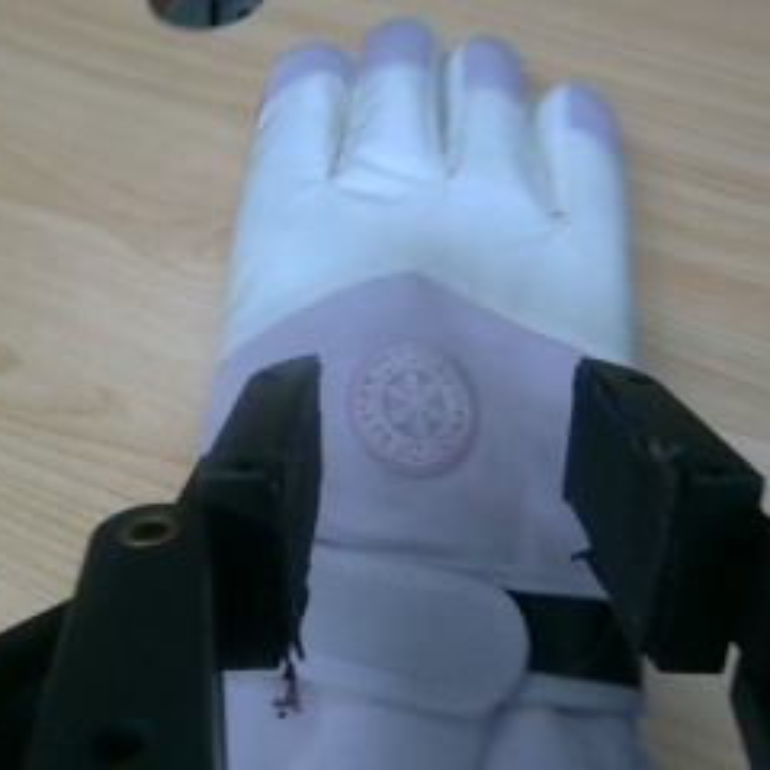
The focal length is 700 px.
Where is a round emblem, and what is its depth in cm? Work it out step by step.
Location: (412, 412)
Edge pixels: (370, 365), (456, 451)
Span in the image = sqrt((456 - 370)**2 + (451 - 365)**2) = 122 px
Physical span ~ 2.7 cm
Depth = focal length * physical span / span in the image = 700 * 2.7 / 122 = 15.5 cm
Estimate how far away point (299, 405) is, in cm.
9.2
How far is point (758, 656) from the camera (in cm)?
6.9
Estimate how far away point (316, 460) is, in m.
0.099
